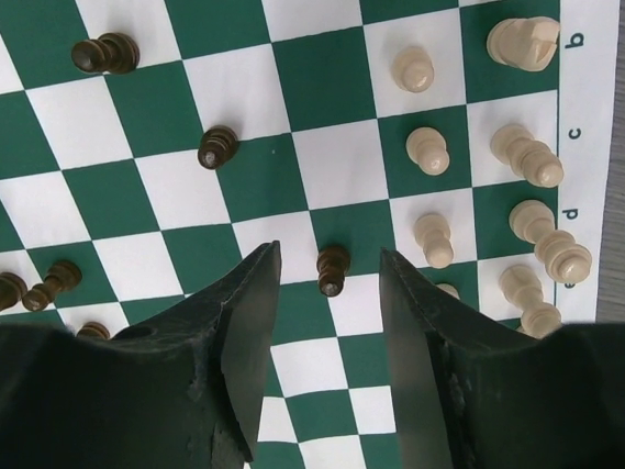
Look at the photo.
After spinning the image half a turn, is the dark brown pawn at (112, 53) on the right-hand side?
yes
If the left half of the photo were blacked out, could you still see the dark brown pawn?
no
